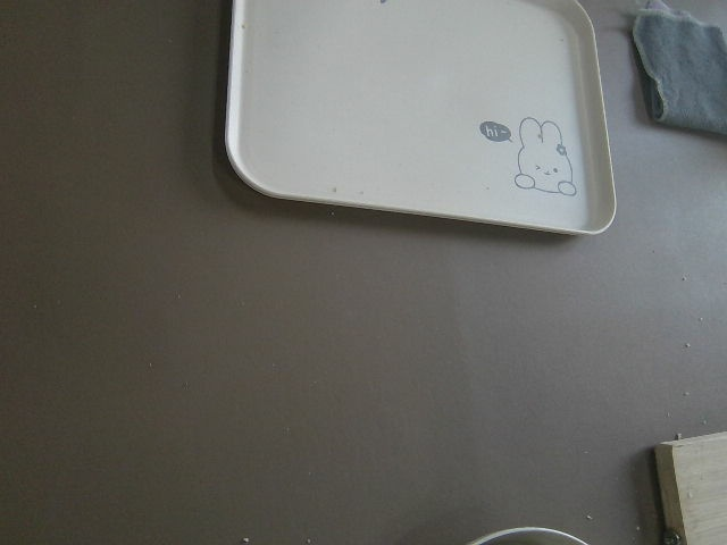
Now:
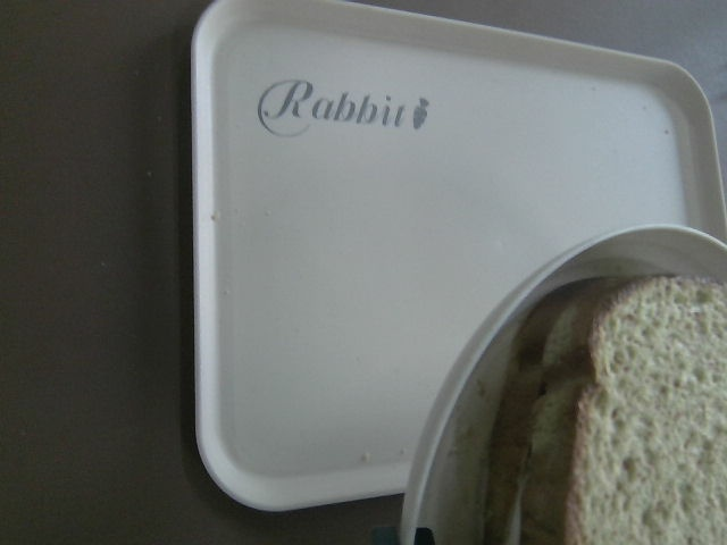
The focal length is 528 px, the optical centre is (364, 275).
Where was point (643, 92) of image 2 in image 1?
[545, 12]
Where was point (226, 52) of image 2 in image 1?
out of view
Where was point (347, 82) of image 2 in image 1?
out of view
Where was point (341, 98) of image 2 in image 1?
out of view
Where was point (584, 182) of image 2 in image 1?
[499, 58]
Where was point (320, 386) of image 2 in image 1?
[308, 140]
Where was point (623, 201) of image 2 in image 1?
[527, 76]
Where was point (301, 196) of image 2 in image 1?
[302, 24]
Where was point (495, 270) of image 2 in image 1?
[433, 99]
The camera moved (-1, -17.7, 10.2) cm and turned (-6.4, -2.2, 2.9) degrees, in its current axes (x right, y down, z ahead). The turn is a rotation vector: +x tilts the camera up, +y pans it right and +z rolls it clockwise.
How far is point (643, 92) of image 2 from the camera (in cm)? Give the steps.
Match in image 1: (545, 12)
Lens distortion: small
Corrected for the turn = (545, 12) rotated by (6.4, 2.2, -2.9) degrees = (565, -81)
Disparity in y = -81 − 92 = -173 px
Pixels from centre = -81 − 275 = -356 px
Depth = (focal length × move down − pixels from centre × move ahead) / disparity = (528 × (-17.7) − (-356) × 10.2) / (-173) = (-9345.6 − (-3631.2)) / (-173) = -5714.4 / (-173) = 33.0 cm
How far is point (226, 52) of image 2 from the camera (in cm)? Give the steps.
Match in image 1: out of view, so can't triangulate
Estimated depth ≈ 24.3 cm
